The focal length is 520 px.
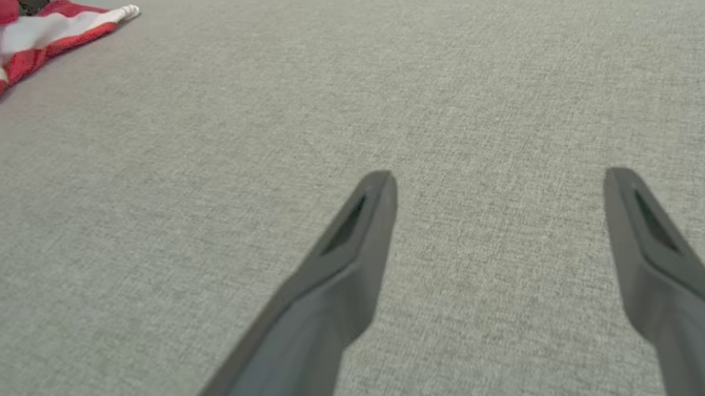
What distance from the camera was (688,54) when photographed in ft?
0.73

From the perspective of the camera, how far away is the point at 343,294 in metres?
0.09

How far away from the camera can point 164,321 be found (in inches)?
8.14

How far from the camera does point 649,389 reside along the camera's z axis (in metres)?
0.13

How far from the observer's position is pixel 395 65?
287mm

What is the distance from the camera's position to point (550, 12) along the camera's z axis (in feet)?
0.98

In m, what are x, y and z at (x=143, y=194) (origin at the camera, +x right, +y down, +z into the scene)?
(-0.093, -0.003, 0.266)

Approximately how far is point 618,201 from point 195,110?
264 millimetres

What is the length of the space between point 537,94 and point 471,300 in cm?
11.5

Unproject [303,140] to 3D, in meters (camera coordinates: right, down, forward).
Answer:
(-0.023, -0.028, 0.259)

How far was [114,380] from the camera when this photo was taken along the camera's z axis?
198 mm

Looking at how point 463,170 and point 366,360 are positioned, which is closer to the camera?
point 366,360

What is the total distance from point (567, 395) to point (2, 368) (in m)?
0.20

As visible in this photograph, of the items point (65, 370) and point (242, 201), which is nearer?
point (65, 370)

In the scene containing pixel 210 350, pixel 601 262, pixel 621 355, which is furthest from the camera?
pixel 210 350

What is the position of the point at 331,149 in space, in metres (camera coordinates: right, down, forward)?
(-0.009, -0.022, 0.246)

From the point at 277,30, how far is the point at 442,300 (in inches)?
10.34

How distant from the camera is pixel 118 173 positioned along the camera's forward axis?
0.938 ft

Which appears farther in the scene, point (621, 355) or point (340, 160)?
point (340, 160)

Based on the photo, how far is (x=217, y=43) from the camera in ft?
1.25

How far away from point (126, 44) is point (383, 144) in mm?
281

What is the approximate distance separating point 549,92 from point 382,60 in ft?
0.35

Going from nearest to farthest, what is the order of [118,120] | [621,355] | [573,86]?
[621,355], [573,86], [118,120]
